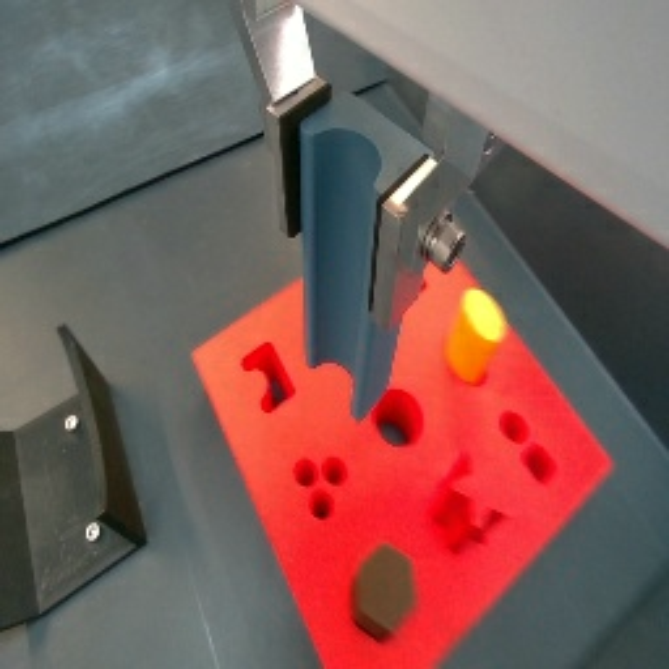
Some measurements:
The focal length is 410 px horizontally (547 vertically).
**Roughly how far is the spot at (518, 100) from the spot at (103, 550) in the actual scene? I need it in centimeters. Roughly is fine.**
35 cm

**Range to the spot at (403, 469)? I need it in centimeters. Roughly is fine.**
29 cm

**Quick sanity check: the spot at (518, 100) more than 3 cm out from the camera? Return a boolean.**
true

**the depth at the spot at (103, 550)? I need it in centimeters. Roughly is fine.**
31 cm

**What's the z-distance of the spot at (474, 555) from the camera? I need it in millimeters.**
270 mm

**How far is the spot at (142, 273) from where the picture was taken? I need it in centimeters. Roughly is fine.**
42 cm

